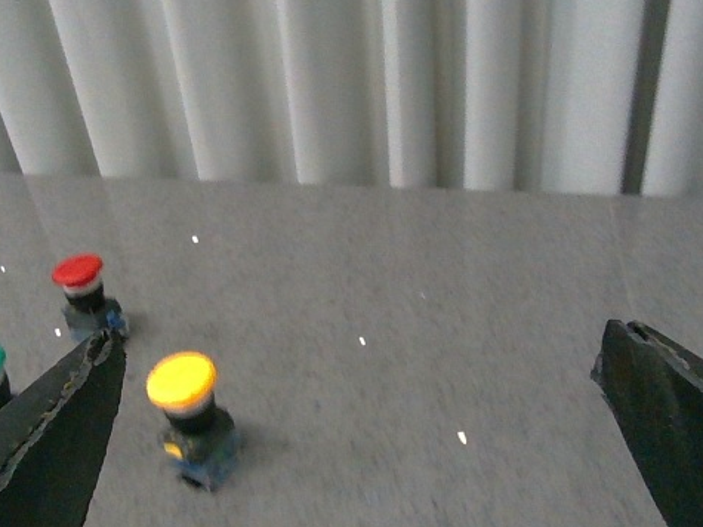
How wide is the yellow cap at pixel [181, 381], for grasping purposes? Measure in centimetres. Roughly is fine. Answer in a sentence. A grasp on the yellow cap at pixel [181, 381] requires a jaw opening of about 3 cm.
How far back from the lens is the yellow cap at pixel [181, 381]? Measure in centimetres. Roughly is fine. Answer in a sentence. Seen from the camera, the yellow cap at pixel [181, 381] lies at a depth of 29 cm.
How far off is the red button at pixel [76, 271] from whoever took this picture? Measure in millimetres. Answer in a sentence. Along the camera's viewing axis, the red button at pixel [76, 271] is 420 mm out.
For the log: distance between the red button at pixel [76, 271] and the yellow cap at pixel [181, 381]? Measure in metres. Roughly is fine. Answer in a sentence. The red button at pixel [76, 271] and the yellow cap at pixel [181, 381] sit about 0.17 m from each other.
